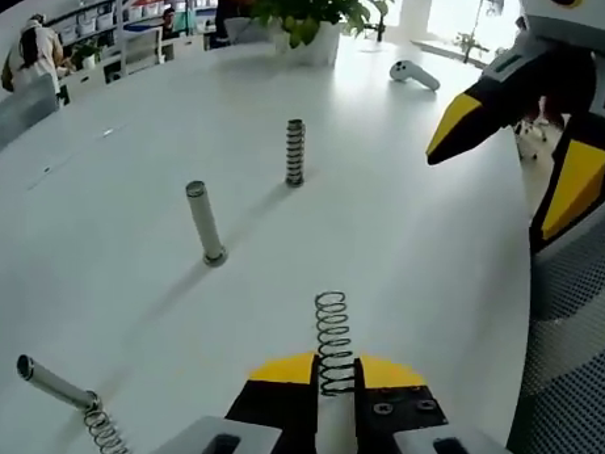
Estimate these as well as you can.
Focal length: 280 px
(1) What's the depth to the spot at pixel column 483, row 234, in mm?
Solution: about 200 mm
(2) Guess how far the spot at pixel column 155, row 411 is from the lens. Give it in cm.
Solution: about 10.6 cm
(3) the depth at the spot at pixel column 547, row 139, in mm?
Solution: about 2610 mm
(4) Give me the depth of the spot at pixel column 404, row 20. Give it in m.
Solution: about 3.454 m
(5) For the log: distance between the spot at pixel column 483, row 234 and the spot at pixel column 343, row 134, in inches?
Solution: about 8.0 in
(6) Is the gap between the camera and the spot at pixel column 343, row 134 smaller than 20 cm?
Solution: no
